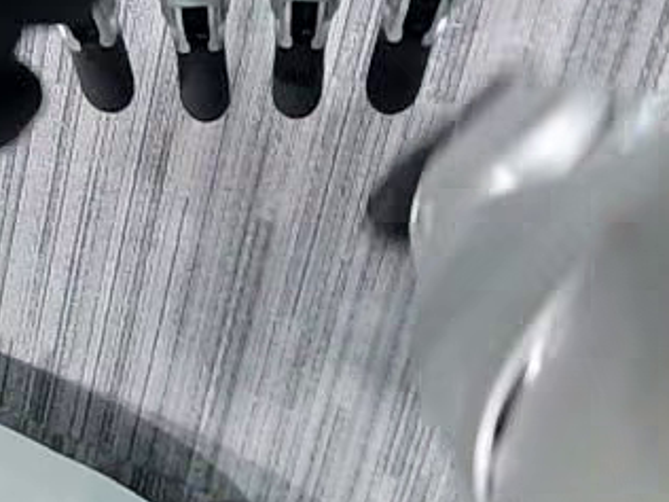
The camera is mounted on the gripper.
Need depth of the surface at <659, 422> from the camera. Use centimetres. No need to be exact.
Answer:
16 centimetres.
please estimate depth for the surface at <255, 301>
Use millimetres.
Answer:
586 millimetres.
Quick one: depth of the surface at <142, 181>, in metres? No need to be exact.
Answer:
0.58 metres.
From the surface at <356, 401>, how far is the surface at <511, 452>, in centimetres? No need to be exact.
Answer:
41 centimetres.
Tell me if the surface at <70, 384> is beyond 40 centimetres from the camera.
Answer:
Yes.
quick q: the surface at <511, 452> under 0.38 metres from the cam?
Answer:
Yes.
